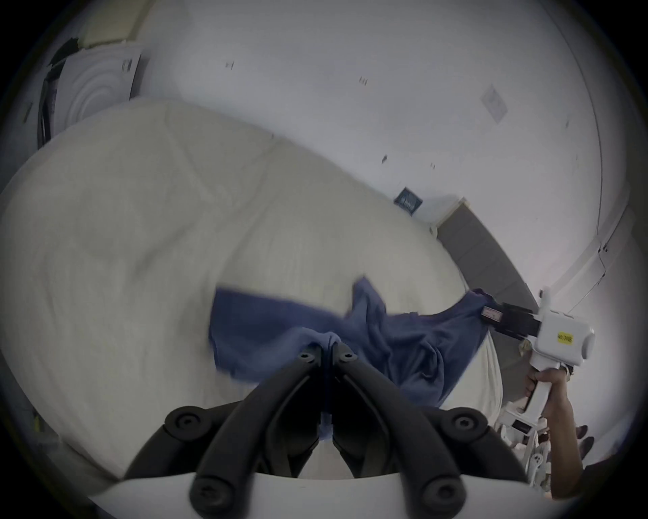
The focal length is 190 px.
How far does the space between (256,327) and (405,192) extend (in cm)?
115.9

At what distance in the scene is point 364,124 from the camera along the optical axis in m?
0.817

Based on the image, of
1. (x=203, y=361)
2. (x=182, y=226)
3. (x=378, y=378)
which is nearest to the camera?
(x=378, y=378)

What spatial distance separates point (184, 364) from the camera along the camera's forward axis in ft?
0.560

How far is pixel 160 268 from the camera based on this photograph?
0.214m

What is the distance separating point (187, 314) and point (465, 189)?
1520mm

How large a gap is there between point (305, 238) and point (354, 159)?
0.764 metres

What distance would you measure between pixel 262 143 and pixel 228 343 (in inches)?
28.10

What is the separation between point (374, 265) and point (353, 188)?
46.4cm

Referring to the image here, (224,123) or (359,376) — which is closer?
(359,376)

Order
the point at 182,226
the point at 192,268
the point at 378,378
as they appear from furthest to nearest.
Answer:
the point at 182,226 > the point at 192,268 > the point at 378,378

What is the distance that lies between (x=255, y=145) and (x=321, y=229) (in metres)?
0.435

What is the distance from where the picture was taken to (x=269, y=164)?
55.9cm

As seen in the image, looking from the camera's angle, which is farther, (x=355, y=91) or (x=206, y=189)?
(x=355, y=91)

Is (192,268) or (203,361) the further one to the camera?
(192,268)

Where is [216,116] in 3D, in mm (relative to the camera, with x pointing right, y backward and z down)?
(-499, -629, -664)

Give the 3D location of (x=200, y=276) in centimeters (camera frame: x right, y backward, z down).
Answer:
(-18.4, -24.8, 2.4)

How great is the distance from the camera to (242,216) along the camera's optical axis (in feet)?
1.181

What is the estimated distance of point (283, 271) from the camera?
1.118 feet

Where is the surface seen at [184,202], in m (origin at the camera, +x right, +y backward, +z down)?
(-0.269, -0.295, -0.110)

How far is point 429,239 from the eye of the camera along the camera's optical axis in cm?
98.1

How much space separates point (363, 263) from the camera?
0.491 meters

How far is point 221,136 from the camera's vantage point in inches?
20.50
